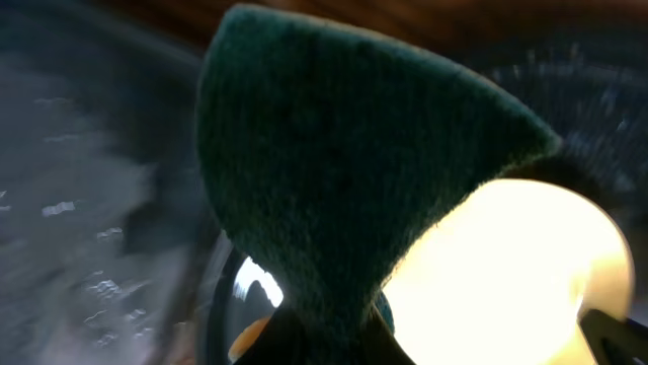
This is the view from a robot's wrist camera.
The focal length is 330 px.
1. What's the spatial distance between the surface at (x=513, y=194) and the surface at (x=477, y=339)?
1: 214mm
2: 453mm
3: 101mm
3
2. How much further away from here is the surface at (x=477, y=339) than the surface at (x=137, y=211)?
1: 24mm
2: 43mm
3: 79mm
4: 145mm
2
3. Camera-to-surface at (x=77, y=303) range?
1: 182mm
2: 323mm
1
